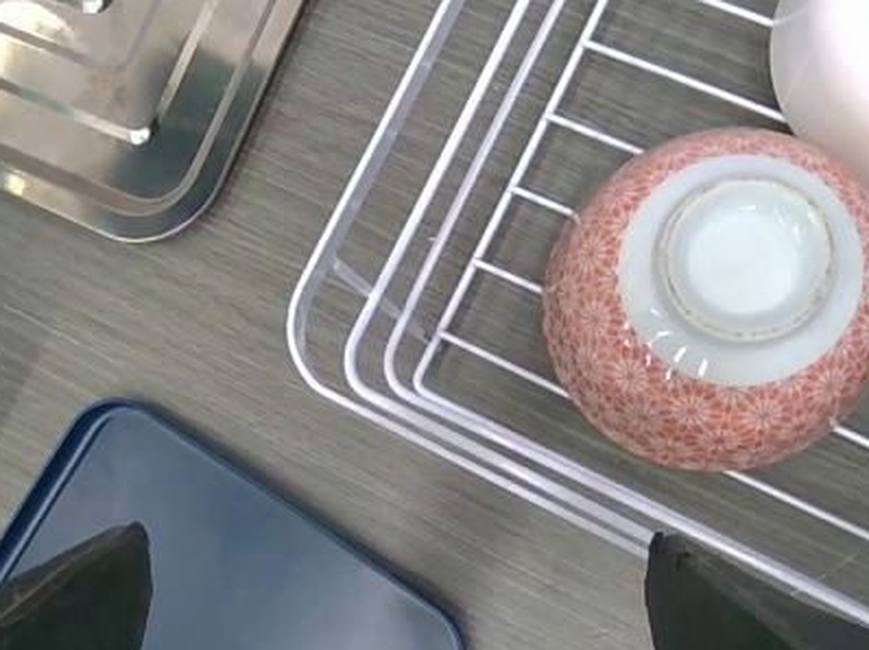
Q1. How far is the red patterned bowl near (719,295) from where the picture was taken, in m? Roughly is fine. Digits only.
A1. 0.24

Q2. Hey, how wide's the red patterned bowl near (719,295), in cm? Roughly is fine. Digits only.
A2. 11

